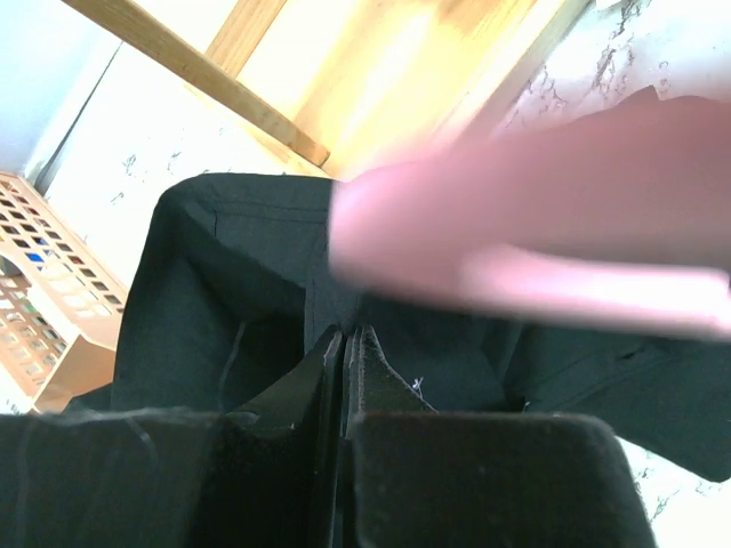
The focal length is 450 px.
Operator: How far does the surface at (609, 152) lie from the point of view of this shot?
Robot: approx. 5.9 inches
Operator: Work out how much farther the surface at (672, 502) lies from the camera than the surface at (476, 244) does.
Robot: approx. 6.1 inches
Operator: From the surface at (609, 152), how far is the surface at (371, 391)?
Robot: approx. 4.7 inches
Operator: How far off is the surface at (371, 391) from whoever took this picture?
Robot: approx. 3.5 inches
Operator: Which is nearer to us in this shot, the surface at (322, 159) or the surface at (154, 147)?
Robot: the surface at (322, 159)
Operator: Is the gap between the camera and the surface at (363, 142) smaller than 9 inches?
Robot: no
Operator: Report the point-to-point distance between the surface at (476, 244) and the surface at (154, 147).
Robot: approx. 16.0 inches
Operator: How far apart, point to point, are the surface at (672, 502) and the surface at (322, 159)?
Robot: approx. 14.4 inches
